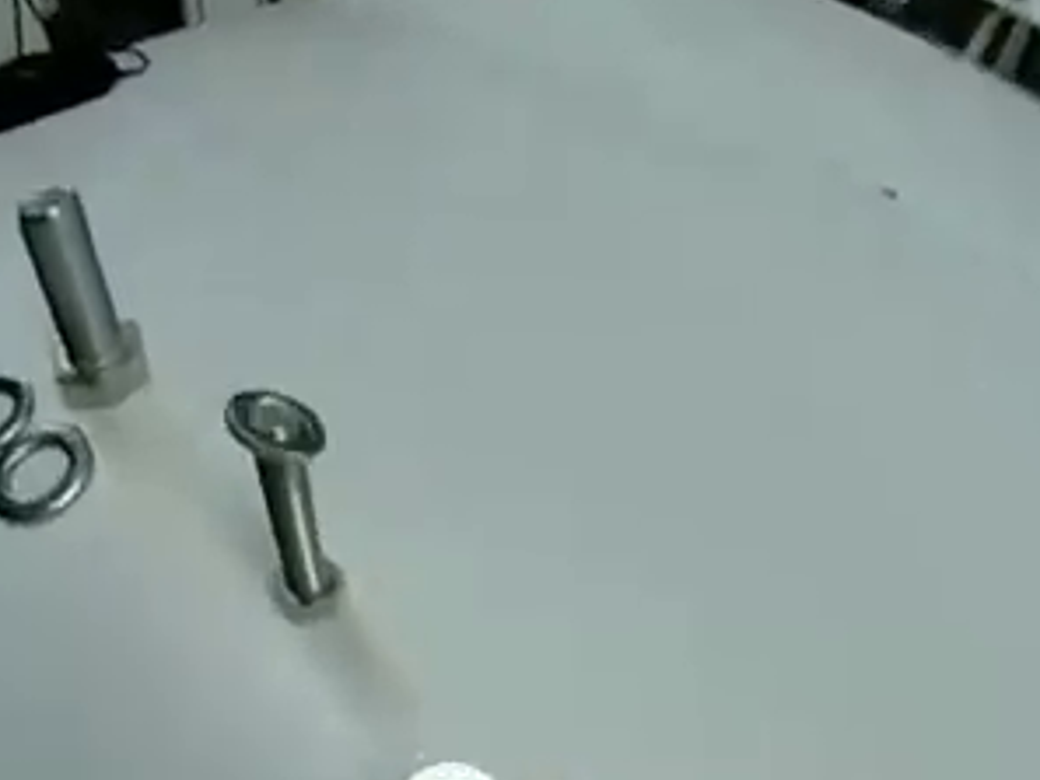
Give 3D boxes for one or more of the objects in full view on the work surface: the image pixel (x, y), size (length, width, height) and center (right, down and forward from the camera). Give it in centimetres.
metal bolt: [278, 431], [1.6, 1.2, 6.2], [-4.8, 2.8, 15.0] cm

